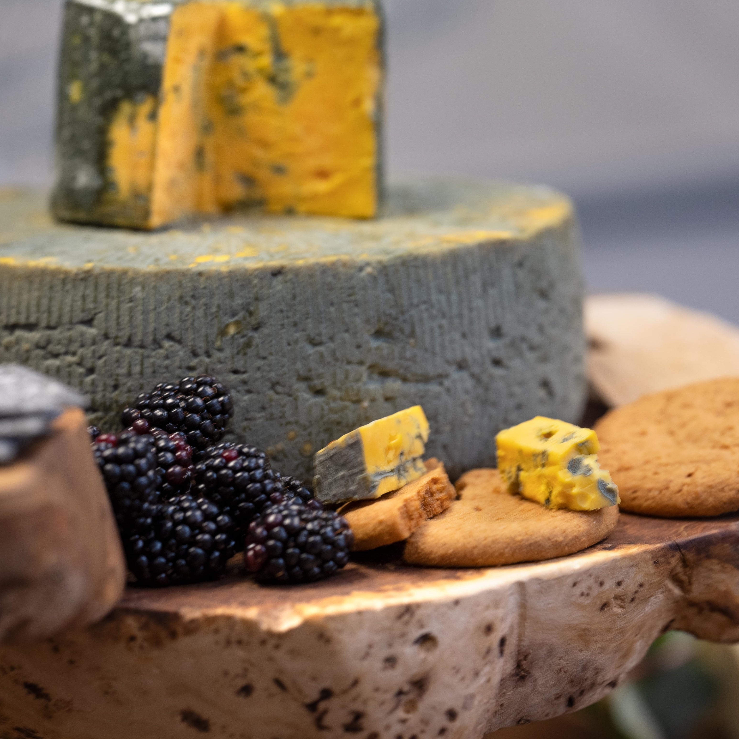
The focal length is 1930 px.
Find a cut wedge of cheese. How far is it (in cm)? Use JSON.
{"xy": [219, 100], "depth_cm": 54.2}
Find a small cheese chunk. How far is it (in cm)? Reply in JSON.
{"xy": [554, 465], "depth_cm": 45.2}
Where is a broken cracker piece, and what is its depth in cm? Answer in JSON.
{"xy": [399, 509], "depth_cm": 44.3}
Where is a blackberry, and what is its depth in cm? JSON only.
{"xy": [179, 541], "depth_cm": 43.1}
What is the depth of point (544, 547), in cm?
44.2
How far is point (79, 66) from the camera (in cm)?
52.1
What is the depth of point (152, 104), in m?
0.512
